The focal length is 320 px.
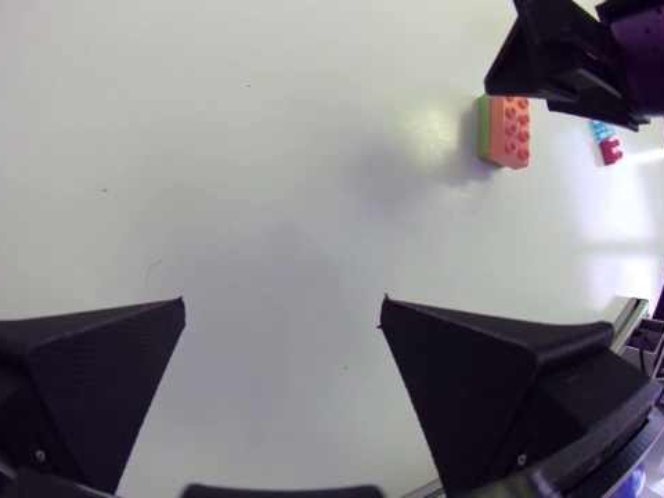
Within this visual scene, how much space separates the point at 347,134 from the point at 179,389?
243 millimetres

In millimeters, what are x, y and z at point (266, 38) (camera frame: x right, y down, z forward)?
(-50, -179, 220)

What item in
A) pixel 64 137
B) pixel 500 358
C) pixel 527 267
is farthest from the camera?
pixel 527 267

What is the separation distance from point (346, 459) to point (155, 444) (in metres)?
0.172

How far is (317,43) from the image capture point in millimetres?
227

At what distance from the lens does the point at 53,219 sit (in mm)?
192

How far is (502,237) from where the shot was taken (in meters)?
0.256

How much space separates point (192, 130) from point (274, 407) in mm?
228

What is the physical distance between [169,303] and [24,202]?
0.255m

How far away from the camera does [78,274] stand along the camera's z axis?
198 millimetres

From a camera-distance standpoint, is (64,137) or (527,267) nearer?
(64,137)

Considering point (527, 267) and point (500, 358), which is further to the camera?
point (527, 267)

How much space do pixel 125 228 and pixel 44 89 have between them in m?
0.191

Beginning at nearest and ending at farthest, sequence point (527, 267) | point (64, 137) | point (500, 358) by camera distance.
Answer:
point (500, 358)
point (64, 137)
point (527, 267)

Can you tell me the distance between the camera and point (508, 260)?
0.845 feet

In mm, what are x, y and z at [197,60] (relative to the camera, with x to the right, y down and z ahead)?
(-108, -158, 211)

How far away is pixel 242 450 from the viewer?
0.224 m

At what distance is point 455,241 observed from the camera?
9.75 inches

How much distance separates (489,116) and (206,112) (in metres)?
0.238

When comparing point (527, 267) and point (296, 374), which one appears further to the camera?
point (527, 267)

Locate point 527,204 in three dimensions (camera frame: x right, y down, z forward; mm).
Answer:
(193, -38, 261)

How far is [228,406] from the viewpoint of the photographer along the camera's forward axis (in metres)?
0.221

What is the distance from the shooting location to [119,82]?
0.199 meters
